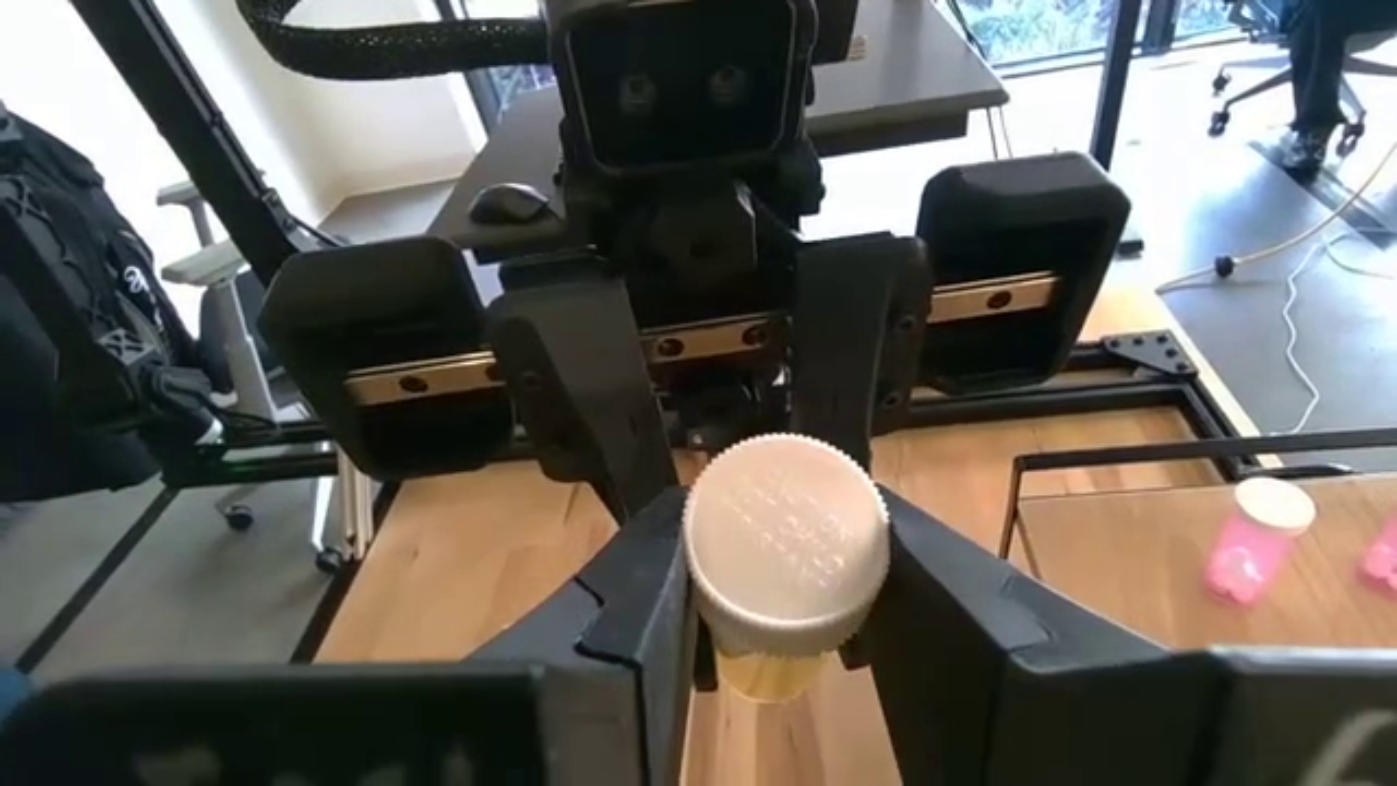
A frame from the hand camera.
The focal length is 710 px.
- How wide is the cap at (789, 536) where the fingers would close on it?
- 2.5 cm
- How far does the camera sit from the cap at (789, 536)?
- 8.8 cm
